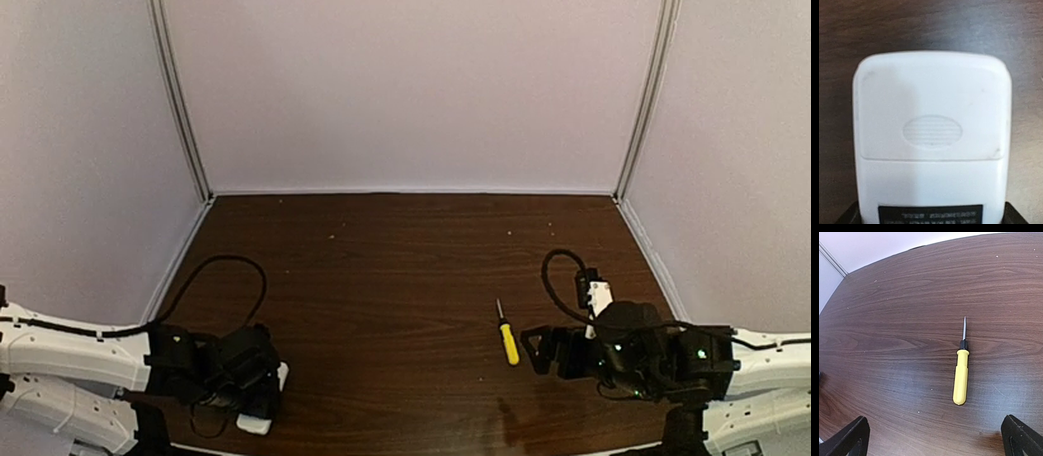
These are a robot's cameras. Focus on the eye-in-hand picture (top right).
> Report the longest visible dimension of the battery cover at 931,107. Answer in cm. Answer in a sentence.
It's 5.1 cm long.
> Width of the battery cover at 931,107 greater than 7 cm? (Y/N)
N
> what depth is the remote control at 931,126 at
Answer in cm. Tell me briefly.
Approximately 7.5 cm.
